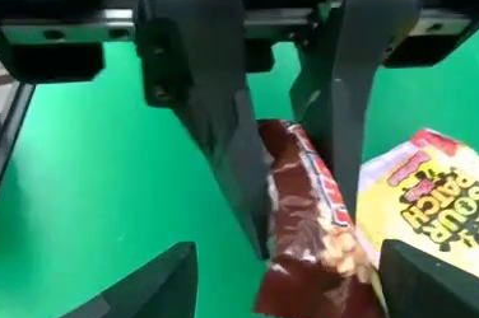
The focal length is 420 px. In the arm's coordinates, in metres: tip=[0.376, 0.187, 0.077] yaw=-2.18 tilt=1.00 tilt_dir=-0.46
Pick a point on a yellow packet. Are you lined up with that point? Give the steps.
Yellow packet: pixel (460, 216)
Spot straight below the gripper: (287, 265)
Offset right in the image ~ 0.070 m
Offset up in the image ~ 0.051 m
Image right, in the arm's axes = (cos(yaw), sin(yaw)) = (cos(-2.18), sin(-2.18)) = (-0.572, -0.820)
Image up, in the arm's axes = (-sin(yaw), cos(yaw)) = (0.820, -0.572)
Move = offset right * image right + offset up * image up = 0.070 * (-0.572, -0.820) + 0.051 * (0.820, -0.572) = (0.002, -0.087) m
New position = tip + move = (0.376, 0.187) + (0.002, -0.087) = (0.378, 0.100) m
Distance to move = sqrt(0.002**2 + (-0.087)**2) = 0.087 m
Lined up (within 0.02 m)? 0.087 >= 0.02, so no
